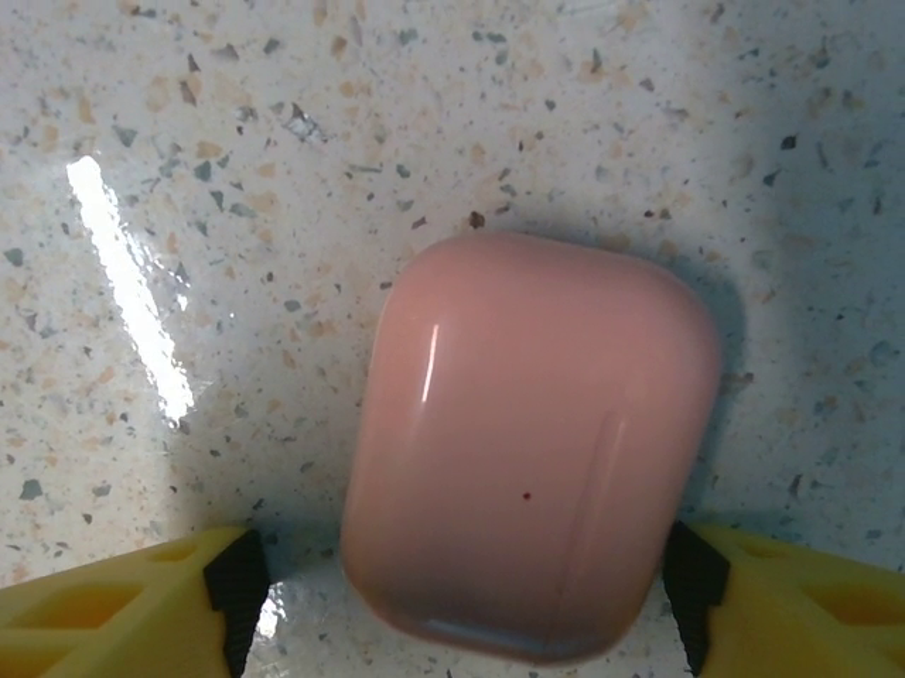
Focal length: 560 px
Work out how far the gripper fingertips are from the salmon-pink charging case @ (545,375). 42 mm
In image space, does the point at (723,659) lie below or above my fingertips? below
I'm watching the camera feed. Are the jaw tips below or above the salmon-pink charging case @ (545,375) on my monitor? below
